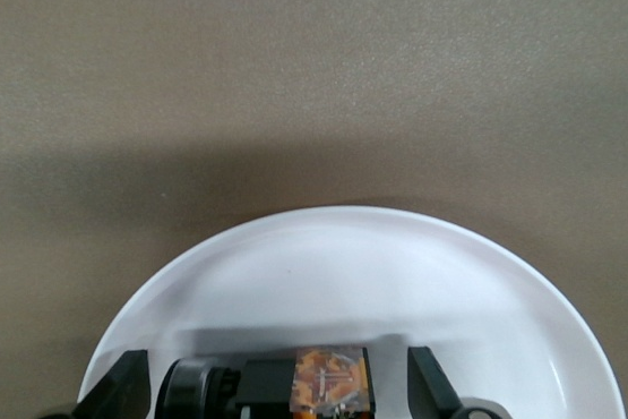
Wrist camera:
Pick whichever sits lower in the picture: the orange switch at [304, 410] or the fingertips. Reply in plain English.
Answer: In the picture, the orange switch at [304, 410] appears lower than the fingertips.
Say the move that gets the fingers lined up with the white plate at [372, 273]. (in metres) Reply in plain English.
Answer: 0.03m to the right and 0.04m up in the gripper's own frame.
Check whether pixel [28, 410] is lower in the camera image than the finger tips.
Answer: Yes.
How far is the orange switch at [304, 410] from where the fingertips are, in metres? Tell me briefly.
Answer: The orange switch at [304, 410] is 0.04m away.
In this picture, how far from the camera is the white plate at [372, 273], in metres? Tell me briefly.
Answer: I'd say 0.15m.
